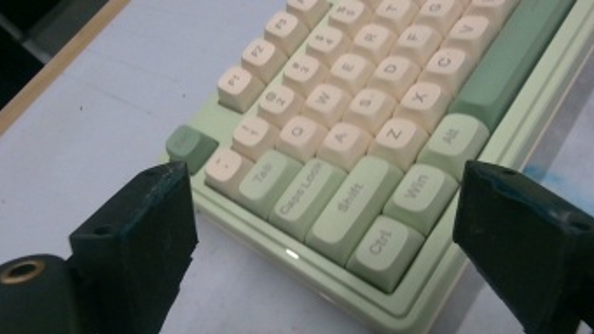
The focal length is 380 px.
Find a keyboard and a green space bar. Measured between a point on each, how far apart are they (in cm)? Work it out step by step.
Keyboard: pixel (378, 91), depth ≈ 15.3 cm
Green space bar: pixel (490, 91), depth ≈ 13.6 cm
Difference across the image ≈ 3.8 cm
Depth difference = 15.3 - 13.6 = 1.7 cm
Straight-line distance = √(difference across the image² + depth difference²) = √(3.8² + 1.7²) = 4.2 cm
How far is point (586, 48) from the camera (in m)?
0.148
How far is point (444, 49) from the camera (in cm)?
15.2
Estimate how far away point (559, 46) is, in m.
0.144
